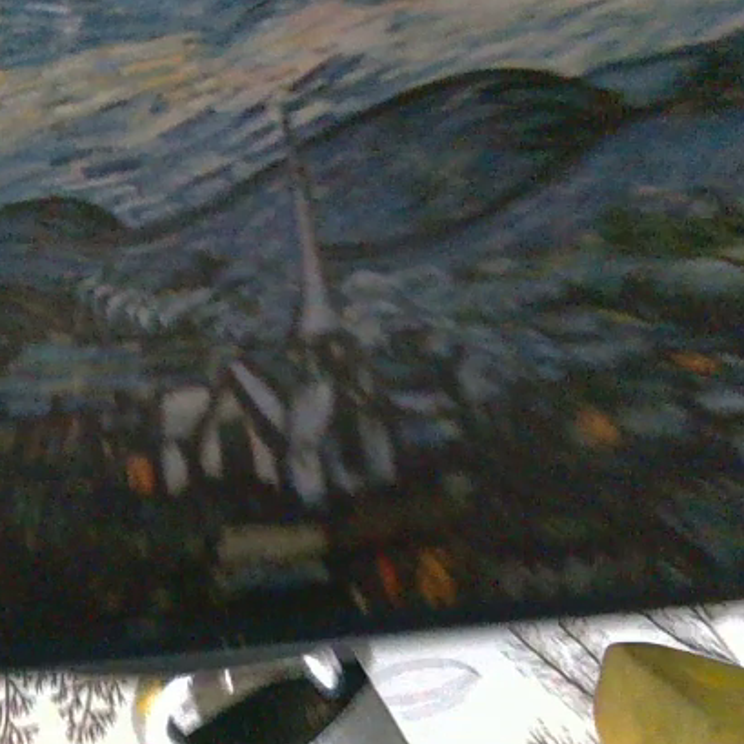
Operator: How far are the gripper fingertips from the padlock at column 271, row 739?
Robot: 0.8 cm
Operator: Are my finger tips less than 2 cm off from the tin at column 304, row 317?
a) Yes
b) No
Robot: b
